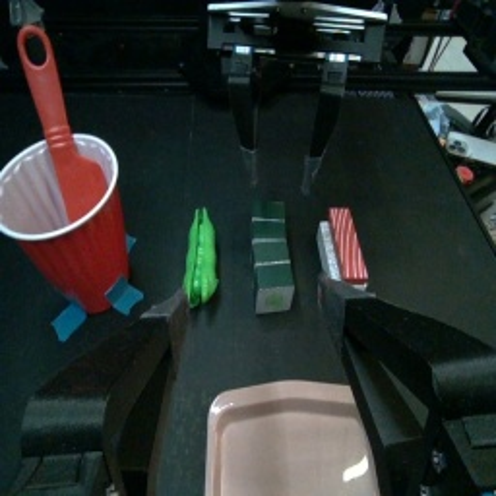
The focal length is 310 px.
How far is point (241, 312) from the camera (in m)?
0.341
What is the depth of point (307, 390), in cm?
28.4
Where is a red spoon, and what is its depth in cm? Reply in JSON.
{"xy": [82, 181], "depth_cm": 31.2}
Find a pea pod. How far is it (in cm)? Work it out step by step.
Position in the image: (200, 281)
Edge pixels: (186, 257), (216, 257)
Size in the image = 216 - 186 = 30 px
Actual size ≈ 3.3 cm
Depth = focal length × actual size / size in the image = 310 × 3.3 / 30 = 34.1 cm
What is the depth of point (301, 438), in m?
0.274
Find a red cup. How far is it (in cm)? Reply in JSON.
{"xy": [84, 258], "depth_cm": 27.3}
